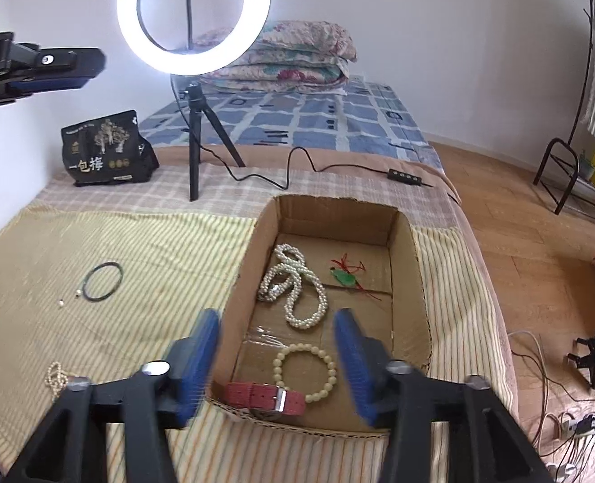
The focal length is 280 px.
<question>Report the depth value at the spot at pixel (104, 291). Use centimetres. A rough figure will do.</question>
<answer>Roughly 30 cm.</answer>
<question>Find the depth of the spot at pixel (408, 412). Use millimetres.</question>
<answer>Roughly 56 mm.</answer>
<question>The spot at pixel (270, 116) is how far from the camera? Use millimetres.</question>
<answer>Roughly 813 mm.</answer>
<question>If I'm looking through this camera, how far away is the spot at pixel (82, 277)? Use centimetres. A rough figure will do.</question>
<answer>Roughly 31 cm.</answer>
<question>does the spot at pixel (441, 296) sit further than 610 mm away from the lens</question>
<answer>No.</answer>
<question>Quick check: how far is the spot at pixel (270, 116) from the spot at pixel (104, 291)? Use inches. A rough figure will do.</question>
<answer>Roughly 28 in.</answer>
